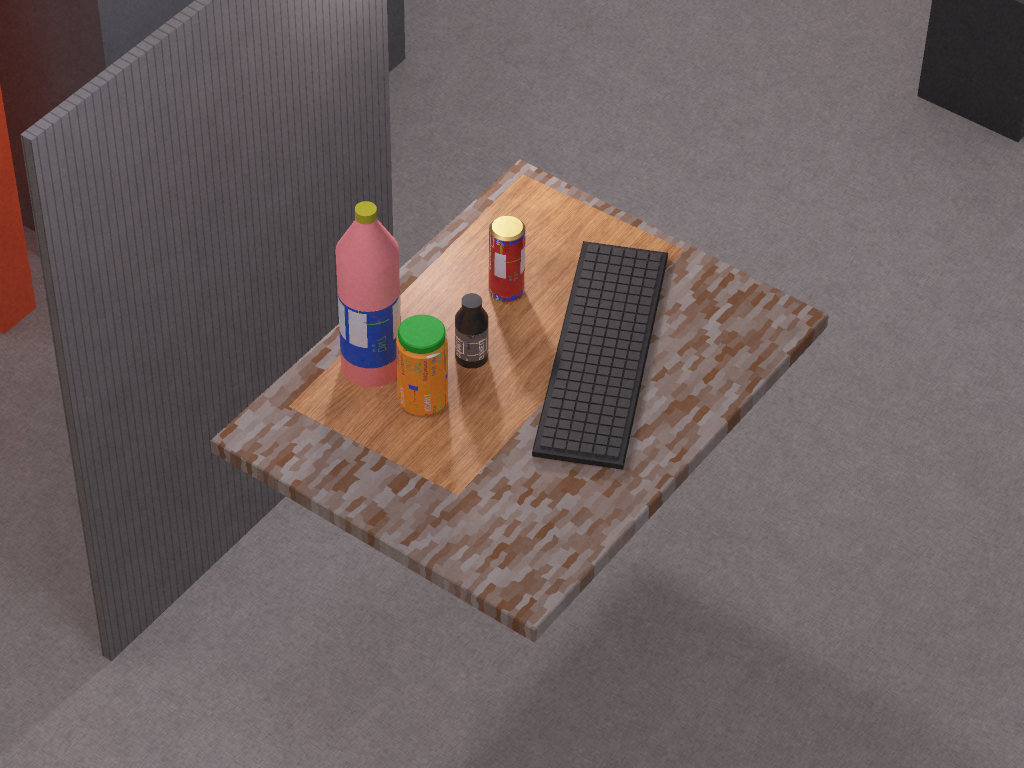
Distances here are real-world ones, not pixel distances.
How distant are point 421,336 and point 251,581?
94.1 centimetres

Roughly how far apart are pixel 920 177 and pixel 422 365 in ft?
5.87

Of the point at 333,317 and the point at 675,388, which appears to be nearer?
the point at 675,388

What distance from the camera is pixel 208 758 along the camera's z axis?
4.40 m

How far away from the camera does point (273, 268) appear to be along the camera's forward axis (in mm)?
4384

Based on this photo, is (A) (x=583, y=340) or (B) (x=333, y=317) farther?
(B) (x=333, y=317)

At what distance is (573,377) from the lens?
3972mm

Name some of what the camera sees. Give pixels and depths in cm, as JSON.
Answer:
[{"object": "can", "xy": [506, 258], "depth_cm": 402.6}, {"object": "bottle", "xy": [368, 299], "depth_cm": 384.6}]

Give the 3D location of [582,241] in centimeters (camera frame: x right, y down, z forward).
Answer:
(10.7, -21.6, 418.9)

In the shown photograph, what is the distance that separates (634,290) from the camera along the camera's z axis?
409.4 centimetres

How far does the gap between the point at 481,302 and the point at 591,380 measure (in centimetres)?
19.6

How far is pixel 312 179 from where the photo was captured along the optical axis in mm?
4359

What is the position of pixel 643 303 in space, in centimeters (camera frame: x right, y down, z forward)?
(19.4, -11.9, 407.6)

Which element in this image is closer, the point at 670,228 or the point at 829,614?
the point at 829,614

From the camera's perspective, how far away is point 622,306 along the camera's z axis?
4.07 m

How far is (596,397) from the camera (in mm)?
3945

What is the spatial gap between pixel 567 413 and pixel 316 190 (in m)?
0.70

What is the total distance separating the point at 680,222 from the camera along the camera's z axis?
5.25 metres
